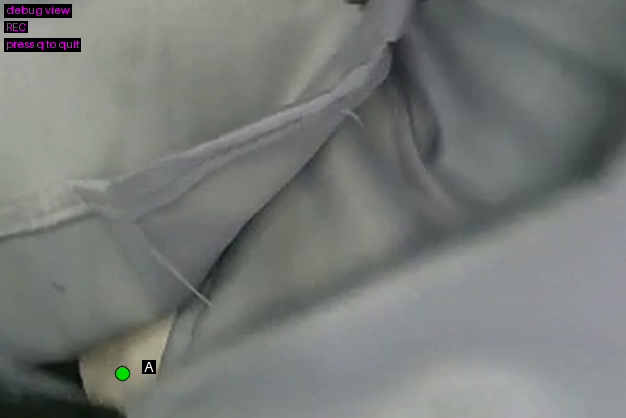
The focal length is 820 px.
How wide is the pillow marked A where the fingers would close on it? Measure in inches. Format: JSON {"result_in": 0.5}
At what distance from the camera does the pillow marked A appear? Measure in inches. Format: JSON {"result_in": 7.1}
